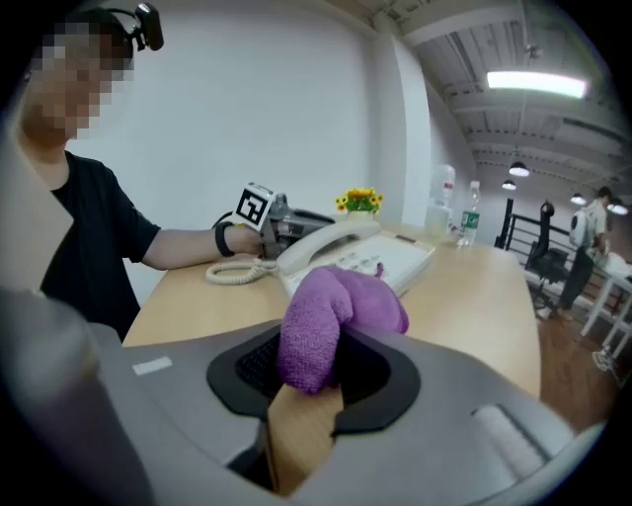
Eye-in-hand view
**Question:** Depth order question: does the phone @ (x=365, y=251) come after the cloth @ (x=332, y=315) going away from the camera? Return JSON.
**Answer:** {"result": true}

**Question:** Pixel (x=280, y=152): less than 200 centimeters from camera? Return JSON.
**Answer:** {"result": true}

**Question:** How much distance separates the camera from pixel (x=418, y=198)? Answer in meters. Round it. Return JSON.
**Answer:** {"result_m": 1.17}

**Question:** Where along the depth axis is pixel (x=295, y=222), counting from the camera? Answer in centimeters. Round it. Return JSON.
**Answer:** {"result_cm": 27}

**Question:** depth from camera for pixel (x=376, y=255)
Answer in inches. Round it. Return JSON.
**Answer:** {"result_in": 9}

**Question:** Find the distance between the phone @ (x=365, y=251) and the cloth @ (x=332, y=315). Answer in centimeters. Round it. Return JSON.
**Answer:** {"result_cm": 17}

